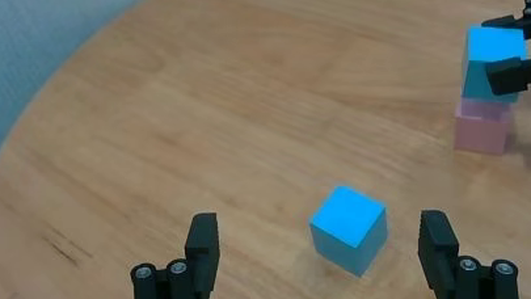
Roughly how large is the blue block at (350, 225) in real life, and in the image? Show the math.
Physical size ~ 3.9 cm
Edge pixels: (330, 259), (367, 198)
Size in pixels = sqrt((367 - 330)**2 + (259 - 198)**2) = 71 px
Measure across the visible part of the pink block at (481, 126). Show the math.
Physical size ~ 3.0 cm
Edge pixels: (456, 123), (509, 130)
Size in pixels = sqrt((509 - 456)**2 + (130 - 123)**2) = 53 px
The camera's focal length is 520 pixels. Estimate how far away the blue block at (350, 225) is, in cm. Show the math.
Depth = focal length * physical size / size in pixels = 520 * 3.9 / 71 = 28.6 cm
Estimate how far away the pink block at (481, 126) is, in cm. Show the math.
Depth = focal length * physical size / size in pixels = 520 * 3.0 / 53 = 29.4 cm
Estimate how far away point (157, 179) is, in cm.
35.3
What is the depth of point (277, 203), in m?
0.321
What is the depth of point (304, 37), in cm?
44.5
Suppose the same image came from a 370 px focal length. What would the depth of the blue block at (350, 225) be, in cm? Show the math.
Depth = focal length * physical size / size in pixels = 370 * 3.9 / 71 = 20.3 cm
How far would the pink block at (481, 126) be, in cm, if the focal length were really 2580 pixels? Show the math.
Depth = focal length * physical size / size in pixels = 2580 * 3.0 / 53 = 146.0 cm
